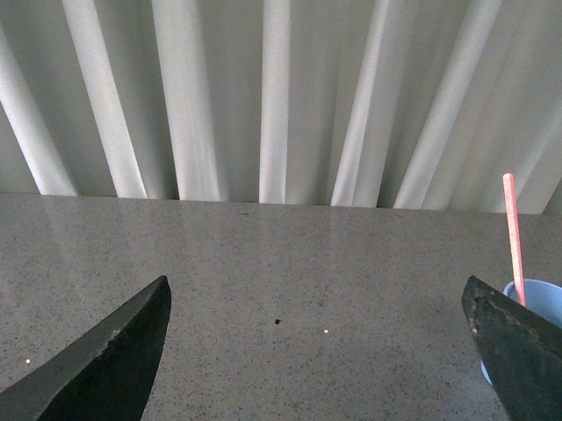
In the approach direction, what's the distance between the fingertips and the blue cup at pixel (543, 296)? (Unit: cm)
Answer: Around 18.3 cm forward.
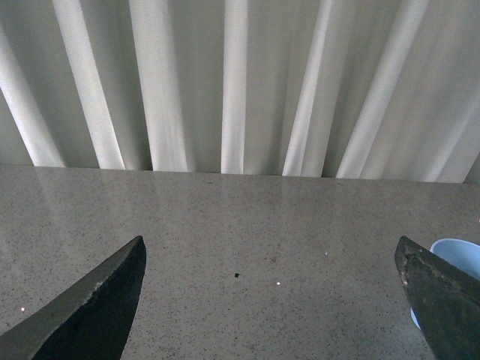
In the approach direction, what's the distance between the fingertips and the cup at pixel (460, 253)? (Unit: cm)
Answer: Around 18.4 cm forward.
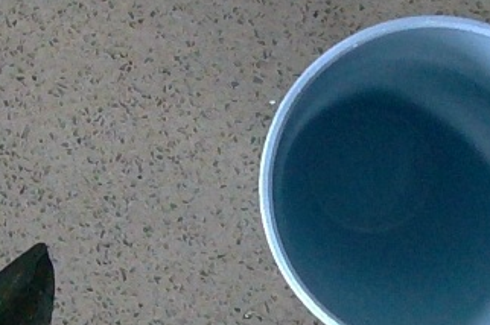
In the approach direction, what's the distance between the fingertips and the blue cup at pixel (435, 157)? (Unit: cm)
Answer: Around 12.3 cm forward.
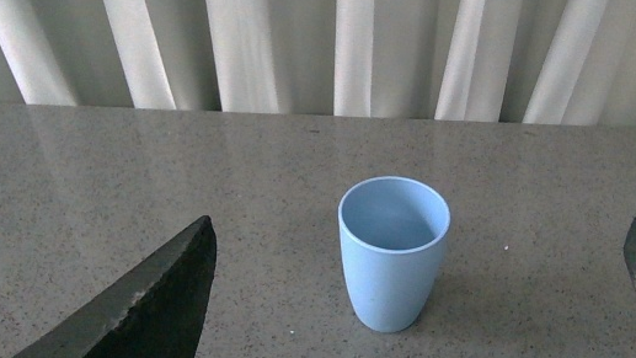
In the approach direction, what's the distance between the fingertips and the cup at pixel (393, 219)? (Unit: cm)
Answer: Around 23.0 cm forward.
